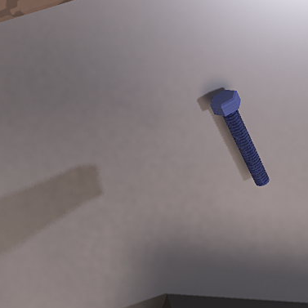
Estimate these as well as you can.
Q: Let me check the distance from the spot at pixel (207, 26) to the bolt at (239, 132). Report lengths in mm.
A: Looks like 41 millimeters.
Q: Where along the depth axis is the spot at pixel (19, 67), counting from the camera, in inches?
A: 6.1 inches or so.
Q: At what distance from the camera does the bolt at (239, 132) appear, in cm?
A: Around 18.0 centimeters.
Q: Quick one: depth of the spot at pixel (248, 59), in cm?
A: Depth: 17.4 centimeters.
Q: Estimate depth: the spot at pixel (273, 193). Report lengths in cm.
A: Maybe 20.6 centimeters.
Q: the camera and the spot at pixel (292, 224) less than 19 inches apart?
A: Yes.
